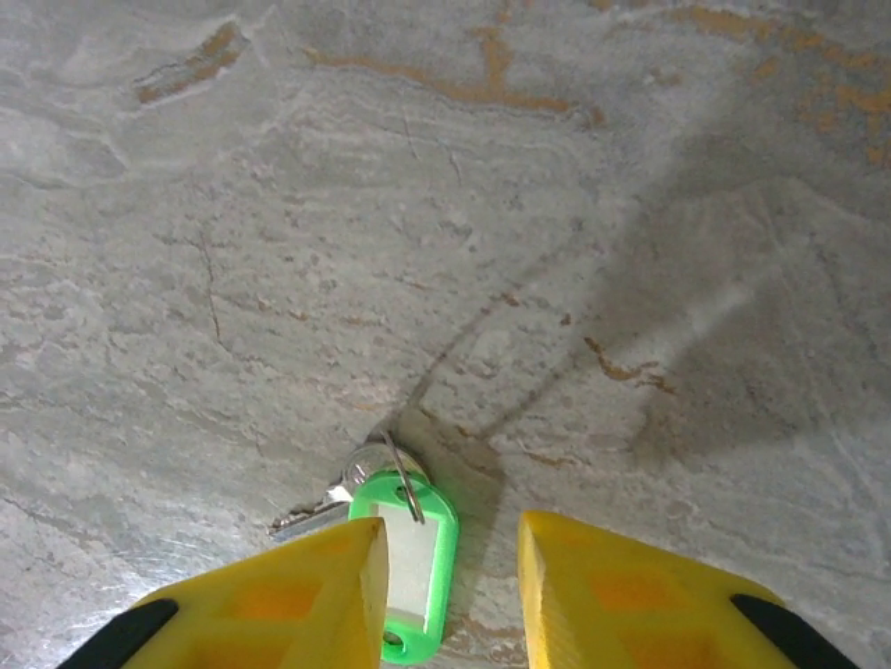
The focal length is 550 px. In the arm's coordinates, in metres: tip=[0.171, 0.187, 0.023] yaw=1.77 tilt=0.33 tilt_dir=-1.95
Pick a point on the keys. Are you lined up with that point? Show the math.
Keys: at (405, 551)
Where the gripper would land: (469, 504)
Error right in the image ~ -0.013 m
Error up in the image ~ -0.011 m
Image right, in the arm's axes = (cos(yaw), sin(yaw)) = (cos(1.77), sin(1.77)) = (-0.198, 0.980)
Image up, in the arm's axes = (-sin(yaw), cos(yaw)) = (-0.980, -0.198)
Move = error right * image right + error up * image up = -0.013 * (-0.198, 0.980) + (-0.011) * (-0.980, -0.198) = (0.013, -0.011) m
New position = tip + move = (0.171, 0.187) + (0.013, -0.011) = (0.184, 0.176) m
Distance to move = sqrt(0.013**2 + (-0.011)**2) = 0.017 m
Lined up (within 0.02 m)? 0.017 < 0.02, so yes
